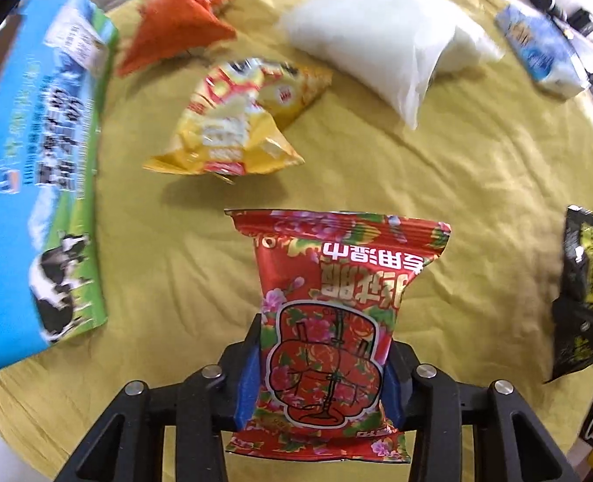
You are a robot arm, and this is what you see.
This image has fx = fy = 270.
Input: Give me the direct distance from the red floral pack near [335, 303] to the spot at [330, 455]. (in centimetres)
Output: Close to 6.0 cm.
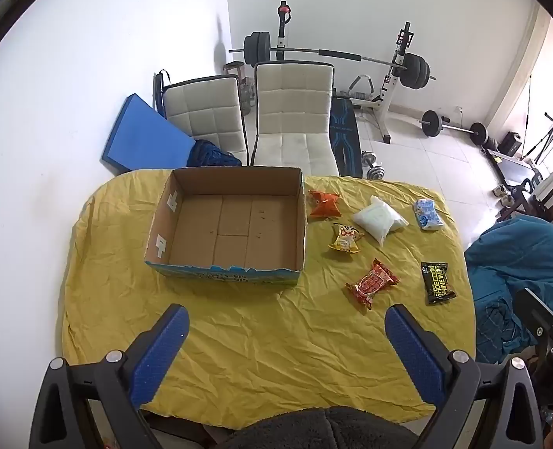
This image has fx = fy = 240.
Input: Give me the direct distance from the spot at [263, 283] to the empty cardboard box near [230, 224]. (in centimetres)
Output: Close to 17.6 cm.
